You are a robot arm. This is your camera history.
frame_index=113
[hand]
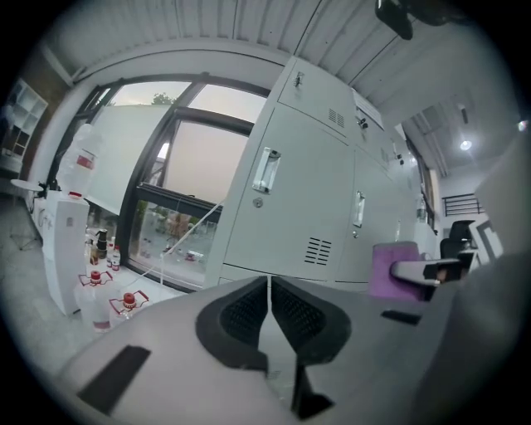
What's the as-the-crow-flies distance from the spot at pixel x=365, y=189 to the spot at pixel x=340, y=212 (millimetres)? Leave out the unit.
149
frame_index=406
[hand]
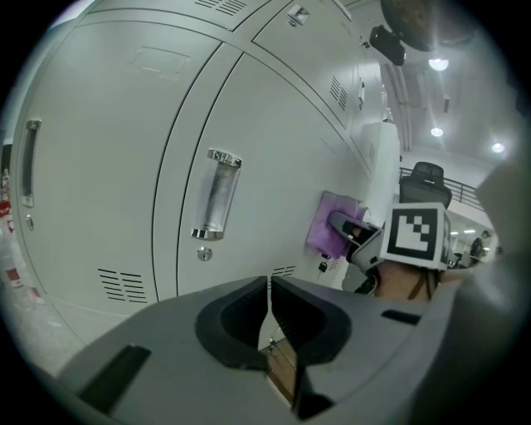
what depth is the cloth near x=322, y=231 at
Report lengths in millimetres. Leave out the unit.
250
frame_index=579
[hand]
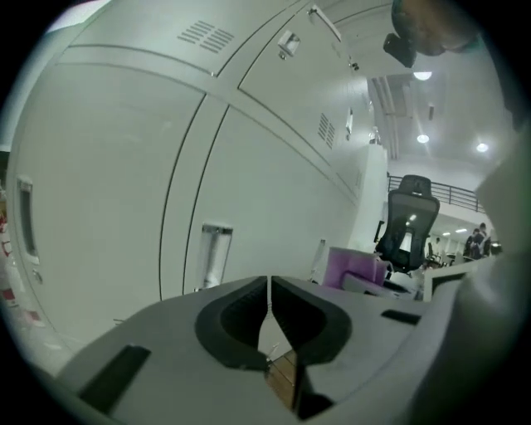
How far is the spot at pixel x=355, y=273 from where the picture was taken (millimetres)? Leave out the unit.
150
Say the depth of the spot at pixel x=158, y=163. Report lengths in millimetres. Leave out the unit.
105
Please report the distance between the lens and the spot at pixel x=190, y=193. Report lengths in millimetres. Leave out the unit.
131
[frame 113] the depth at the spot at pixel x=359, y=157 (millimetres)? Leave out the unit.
354
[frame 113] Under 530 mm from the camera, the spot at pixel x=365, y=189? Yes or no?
yes
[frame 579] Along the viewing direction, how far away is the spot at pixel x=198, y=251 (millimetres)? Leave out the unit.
151
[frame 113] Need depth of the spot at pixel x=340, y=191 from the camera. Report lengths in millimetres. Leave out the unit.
319
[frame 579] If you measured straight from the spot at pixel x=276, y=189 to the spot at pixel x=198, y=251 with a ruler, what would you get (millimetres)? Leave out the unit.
147
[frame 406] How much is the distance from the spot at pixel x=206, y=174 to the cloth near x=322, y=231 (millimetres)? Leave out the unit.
235
